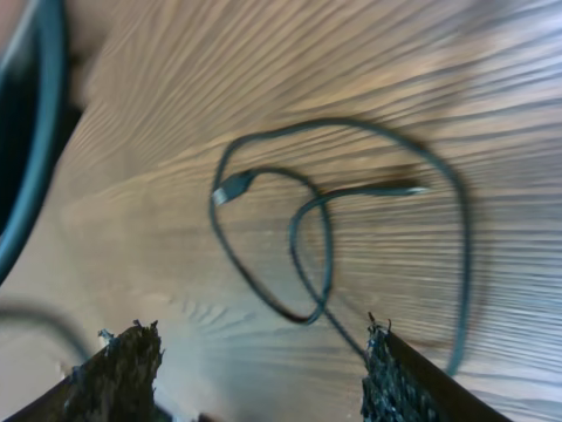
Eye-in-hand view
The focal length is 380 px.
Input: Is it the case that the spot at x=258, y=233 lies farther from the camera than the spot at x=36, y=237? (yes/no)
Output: no
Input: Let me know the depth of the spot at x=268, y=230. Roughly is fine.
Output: About 0.30 meters.
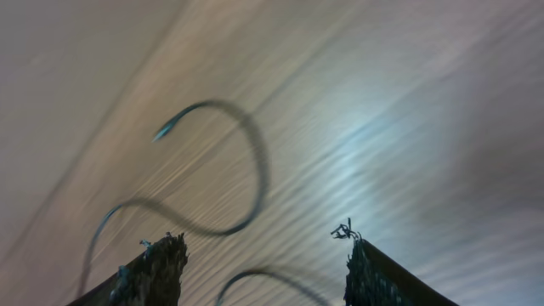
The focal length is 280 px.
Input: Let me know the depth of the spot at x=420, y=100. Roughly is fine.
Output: About 0.22 meters.
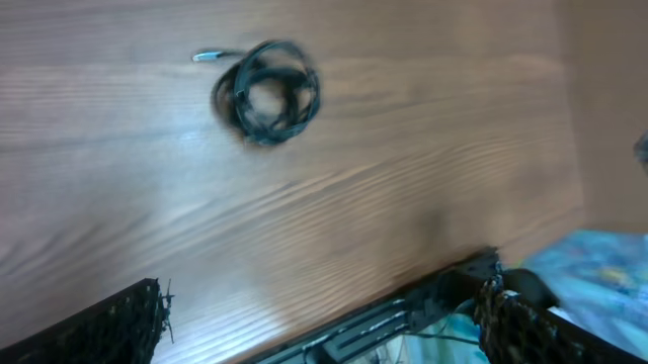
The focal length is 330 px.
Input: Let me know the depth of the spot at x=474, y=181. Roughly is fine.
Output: About 0.63 meters.
